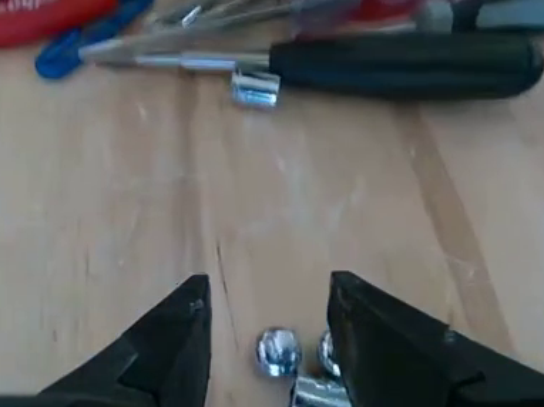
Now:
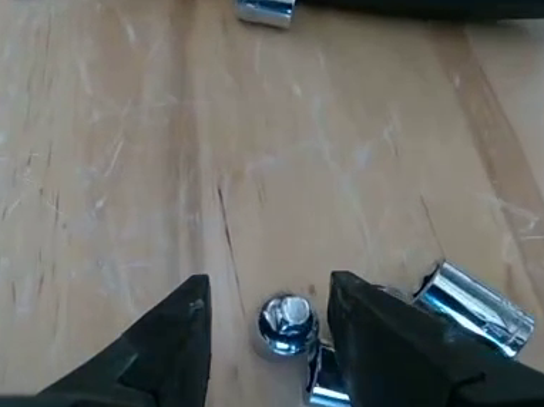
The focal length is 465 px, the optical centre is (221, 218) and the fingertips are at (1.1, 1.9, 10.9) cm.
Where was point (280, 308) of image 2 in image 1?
[272, 339]
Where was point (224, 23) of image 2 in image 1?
[221, 106]
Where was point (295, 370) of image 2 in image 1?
[283, 391]
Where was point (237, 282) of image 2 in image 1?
[232, 325]
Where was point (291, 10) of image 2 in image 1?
[275, 97]
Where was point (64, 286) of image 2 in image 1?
[95, 331]
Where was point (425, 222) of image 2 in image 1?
[384, 272]
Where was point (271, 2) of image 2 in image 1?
[258, 90]
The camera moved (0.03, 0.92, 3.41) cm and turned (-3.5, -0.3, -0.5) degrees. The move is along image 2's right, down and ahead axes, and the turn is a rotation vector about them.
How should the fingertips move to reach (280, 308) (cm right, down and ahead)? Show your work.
Same point in image 1: (272, 339)
Lens distortion: small
With the camera's turn undone = (272, 339) rotated by (3.5, 0.3, 0.5) degrees = (273, 310)
Shift in x = 273 - 280 = -7 px, too small to triangulate
Depth by eye: about 11.6 cm
Right of the camera = (x - centre x) * depth / focal length = (280 - 221) * 11.6 / 465 = 1.5 cm
Down from the camera = (y - centre y) * depth / focal length = (308 - 218) * 11.6 / 465 = 2.2 cm
Offset = (right, down, depth) - fingertips = (1.5, 2.2, 11.6) - (1.1, 1.9, 10.9) = (0.4, 0.3, 0.7) cm
Between the fingers? maybe
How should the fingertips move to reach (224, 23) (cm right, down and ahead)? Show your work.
Same point in image 1: (221, 106)
Lens distortion: small
With the camera's turn undone = (221, 106) rotated by (3.5, 0.3, 0.5) degrees = (225, 75)
Shift in y = 75 - 23 = 52 px
Pixels from centre = 75 - 218 = -143 px
Depth = (focal length * move down - pixels from centre * move ahead) / shift = (465 * 0.92 - (-143) * 3.41) / 52 = (427.8 - (-487.63)) / 52 = 915.43 / 52 = 17.6 cm
Right of the camera = (x - centre x) * depth / focal length = (224 - 221) * 17.6 / 465 = 0.1 cm
Down from the camera = (y - centre y) * depth / focal length = (23 - 218) * 17.6 / 465 = -7.4 cm
Offset = (right, down, depth) - fingertips = (0.1, -7.4, 17.6) - (1.1, 1.9, 10.9) = (-1.0, -9.3, 6.7) cm
Between the fingers? no
